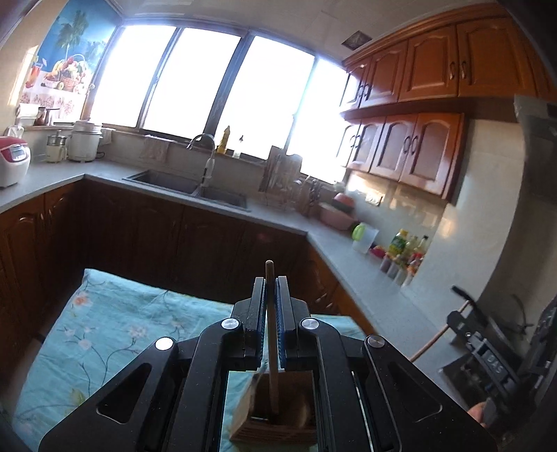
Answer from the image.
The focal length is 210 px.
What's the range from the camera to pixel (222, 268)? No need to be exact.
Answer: About 125 centimeters
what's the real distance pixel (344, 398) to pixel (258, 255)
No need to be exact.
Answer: About 121 centimeters
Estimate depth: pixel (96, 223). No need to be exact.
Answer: About 101 centimeters
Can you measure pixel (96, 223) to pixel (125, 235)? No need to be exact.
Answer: About 23 centimeters
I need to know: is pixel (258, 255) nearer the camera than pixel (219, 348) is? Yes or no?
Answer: No
